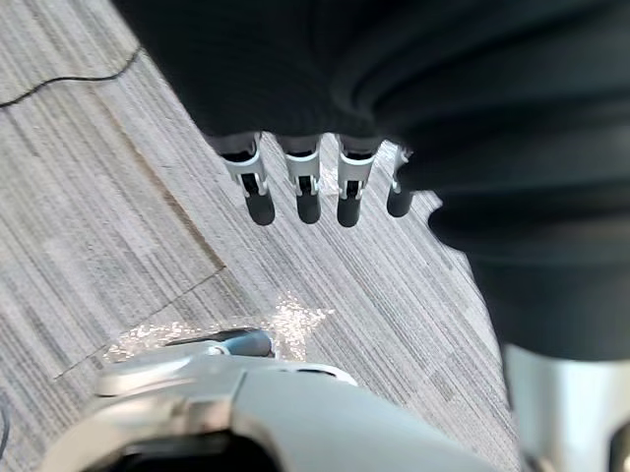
Of the surface at (96, 103) and the surface at (178, 90), the more remote from the camera is the surface at (96, 103).
Relative to the camera, the surface at (29, 310) sits at a depth of 47 centimeters.
Of the surface at (231, 314) and the surface at (413, 117), the one sitting further away is the surface at (231, 314).
In the real scene, the surface at (413, 117) and the surface at (128, 332) are separated by 57 centimeters, point to point.
From the viewpoint, the surface at (128, 332) is farther than the surface at (247, 396) by approximately 37 centimeters.
